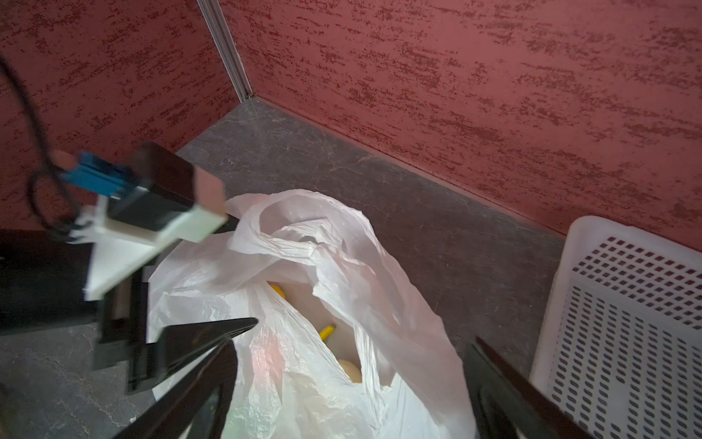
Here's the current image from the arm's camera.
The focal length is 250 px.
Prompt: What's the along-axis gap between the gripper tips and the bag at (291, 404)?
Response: 0.10 m

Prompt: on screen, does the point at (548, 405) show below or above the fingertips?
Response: Below

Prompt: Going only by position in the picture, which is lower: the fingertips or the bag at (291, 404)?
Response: The bag at (291, 404)

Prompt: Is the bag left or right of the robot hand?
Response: Left

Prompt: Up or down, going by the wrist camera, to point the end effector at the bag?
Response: Down

